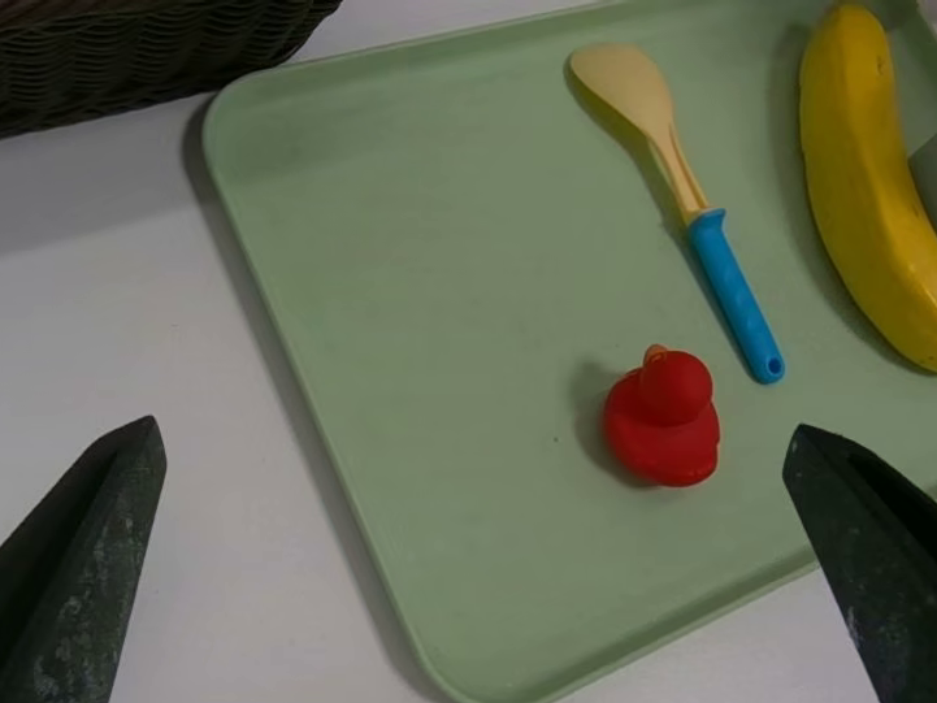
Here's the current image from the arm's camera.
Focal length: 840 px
For the red duck near x=659, y=404, the width is 4.3 centimeters.
Of the plastic spoon near x=612, y=66 and the red duck near x=659, y=404, the one sitting further away is the plastic spoon.
